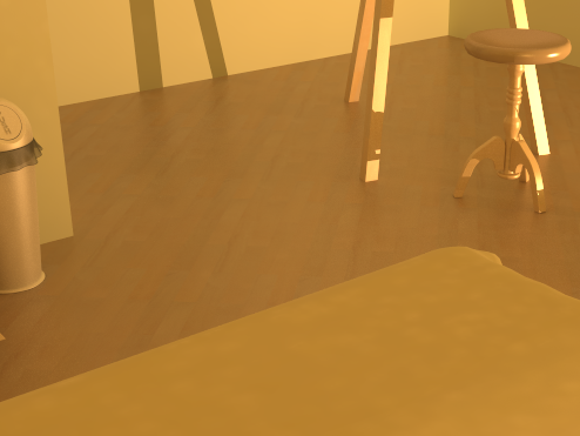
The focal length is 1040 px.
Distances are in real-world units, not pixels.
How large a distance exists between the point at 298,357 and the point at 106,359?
999 millimetres

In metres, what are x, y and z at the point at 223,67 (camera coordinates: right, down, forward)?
(-0.32, -0.73, 5.18)

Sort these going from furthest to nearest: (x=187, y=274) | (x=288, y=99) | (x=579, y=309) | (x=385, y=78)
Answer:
(x=288, y=99), (x=385, y=78), (x=187, y=274), (x=579, y=309)

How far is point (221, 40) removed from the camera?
5.13 m

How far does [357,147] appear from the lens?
4.13 m

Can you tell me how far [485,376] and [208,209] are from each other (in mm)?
1984

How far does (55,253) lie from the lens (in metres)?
3.22

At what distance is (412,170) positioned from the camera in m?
3.86

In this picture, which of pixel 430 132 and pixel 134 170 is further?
pixel 430 132

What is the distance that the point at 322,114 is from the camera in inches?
180

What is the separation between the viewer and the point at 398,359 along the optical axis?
172 cm

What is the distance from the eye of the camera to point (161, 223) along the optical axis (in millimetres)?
3426

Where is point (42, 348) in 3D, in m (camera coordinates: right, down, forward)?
(-0.62, 0.33, 2.67)

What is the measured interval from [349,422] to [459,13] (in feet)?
15.4

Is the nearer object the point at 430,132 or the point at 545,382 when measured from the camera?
the point at 545,382

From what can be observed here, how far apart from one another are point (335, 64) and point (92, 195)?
2.08m

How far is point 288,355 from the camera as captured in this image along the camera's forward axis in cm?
174

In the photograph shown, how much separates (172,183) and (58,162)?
23.8 inches

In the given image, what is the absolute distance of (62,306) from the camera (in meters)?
2.89

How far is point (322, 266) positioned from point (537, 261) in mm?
648

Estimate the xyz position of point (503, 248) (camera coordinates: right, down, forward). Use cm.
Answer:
(66, 9, 319)

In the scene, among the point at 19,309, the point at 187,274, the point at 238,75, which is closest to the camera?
the point at 19,309

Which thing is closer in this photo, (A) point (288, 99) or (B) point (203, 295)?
(B) point (203, 295)
